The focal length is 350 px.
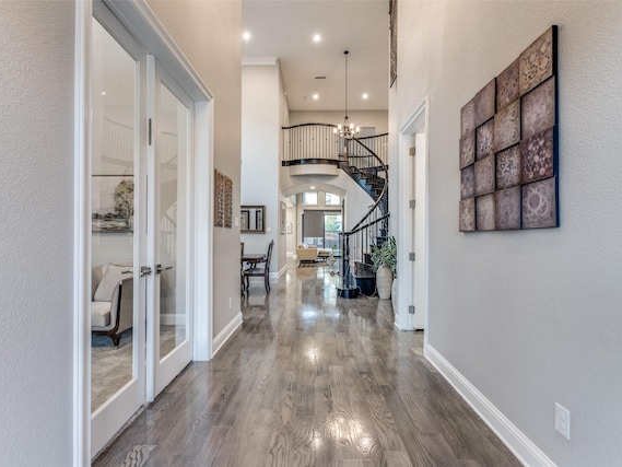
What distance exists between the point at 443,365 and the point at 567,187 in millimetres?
1809

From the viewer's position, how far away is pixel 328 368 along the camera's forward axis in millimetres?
2913

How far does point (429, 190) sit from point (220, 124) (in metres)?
2.10

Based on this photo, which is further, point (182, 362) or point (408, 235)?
point (408, 235)

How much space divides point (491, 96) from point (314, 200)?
50.2 ft

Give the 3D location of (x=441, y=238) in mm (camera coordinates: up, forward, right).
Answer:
(-45, 2876, 1080)

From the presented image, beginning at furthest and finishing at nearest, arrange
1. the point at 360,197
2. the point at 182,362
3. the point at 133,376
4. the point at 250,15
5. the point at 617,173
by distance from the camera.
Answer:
the point at 360,197 → the point at 250,15 → the point at 182,362 → the point at 133,376 → the point at 617,173

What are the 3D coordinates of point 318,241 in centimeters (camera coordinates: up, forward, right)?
(-39, 1764, 39)

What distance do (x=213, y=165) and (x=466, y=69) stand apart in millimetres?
2166

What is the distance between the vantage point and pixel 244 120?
339 inches

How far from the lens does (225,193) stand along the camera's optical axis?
142 inches

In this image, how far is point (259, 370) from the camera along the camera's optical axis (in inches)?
112

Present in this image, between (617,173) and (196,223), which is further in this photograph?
(196,223)

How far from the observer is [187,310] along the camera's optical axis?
2883 millimetres

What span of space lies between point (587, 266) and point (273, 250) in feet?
24.2

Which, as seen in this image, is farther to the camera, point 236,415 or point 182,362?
point 182,362

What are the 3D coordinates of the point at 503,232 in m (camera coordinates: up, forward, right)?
(0.01, 1.93, 1.07)

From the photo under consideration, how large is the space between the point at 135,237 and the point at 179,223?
0.67 meters

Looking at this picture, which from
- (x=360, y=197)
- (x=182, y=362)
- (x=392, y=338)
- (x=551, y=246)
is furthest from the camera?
(x=360, y=197)

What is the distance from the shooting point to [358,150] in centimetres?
1086

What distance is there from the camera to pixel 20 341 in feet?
3.70

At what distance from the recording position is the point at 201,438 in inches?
74.4

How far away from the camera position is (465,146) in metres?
2.37
